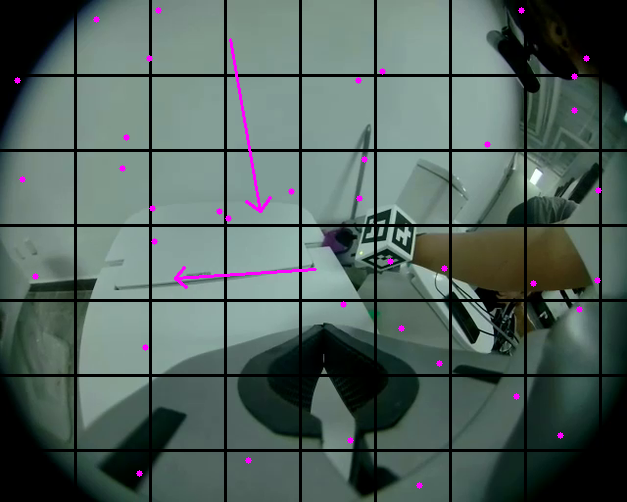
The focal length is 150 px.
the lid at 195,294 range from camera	5.8 inches.
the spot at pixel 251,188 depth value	18.9 inches.
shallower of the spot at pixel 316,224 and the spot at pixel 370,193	The spot at pixel 316,224.
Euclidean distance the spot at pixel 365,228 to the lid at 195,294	9.9 inches.
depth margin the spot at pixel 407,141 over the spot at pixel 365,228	12.3 inches.
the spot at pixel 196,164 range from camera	13.6 inches.
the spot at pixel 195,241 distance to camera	7.6 inches.
